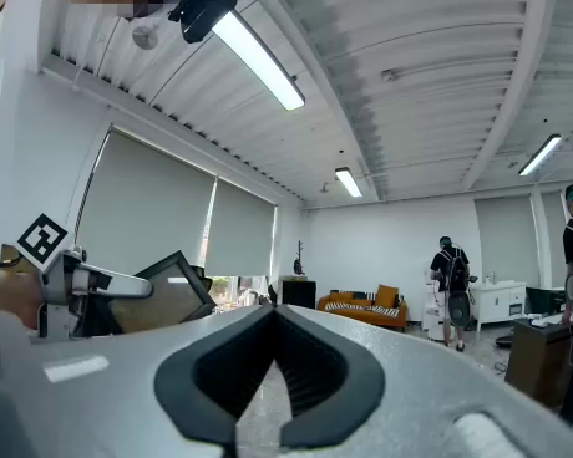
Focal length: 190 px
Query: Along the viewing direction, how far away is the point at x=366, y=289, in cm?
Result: 394.1 cm
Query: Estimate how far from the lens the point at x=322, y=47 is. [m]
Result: 1.125 m
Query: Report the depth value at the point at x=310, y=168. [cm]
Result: 319.3 cm
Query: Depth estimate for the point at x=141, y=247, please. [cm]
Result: 197.0 cm
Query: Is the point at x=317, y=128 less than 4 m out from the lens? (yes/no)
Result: Yes
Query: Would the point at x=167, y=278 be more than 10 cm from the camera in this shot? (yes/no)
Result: Yes
